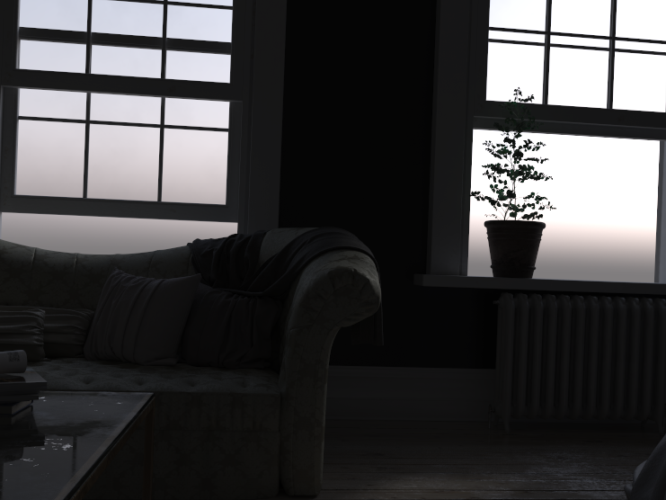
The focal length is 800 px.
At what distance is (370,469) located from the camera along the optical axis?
3.69 meters

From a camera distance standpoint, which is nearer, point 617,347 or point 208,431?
point 208,431

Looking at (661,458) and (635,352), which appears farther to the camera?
(635,352)

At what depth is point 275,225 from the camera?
4.76 metres

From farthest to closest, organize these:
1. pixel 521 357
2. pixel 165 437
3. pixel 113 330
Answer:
pixel 521 357 > pixel 113 330 > pixel 165 437

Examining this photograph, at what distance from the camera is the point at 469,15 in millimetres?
4926

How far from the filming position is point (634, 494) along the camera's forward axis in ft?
8.40

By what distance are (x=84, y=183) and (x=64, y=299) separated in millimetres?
934

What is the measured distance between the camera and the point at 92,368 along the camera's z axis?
3.56 m

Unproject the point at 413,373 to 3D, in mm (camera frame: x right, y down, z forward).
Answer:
(505, 771, 4938)

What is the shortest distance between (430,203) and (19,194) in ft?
7.99

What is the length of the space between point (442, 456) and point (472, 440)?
0.46m

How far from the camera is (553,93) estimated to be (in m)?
4.98

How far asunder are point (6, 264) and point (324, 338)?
186 cm

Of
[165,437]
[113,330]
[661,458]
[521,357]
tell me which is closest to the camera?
[661,458]

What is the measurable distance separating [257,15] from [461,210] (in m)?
1.69

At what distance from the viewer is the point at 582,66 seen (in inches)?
197

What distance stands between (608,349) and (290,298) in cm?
209

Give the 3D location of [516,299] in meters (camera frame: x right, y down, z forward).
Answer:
(1.10, 0.30, 4.72)

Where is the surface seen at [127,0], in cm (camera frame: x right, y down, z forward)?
(-120, -146, 476)

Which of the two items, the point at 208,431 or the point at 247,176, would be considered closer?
the point at 208,431

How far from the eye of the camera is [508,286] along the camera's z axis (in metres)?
4.71

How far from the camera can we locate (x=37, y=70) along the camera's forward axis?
470 cm
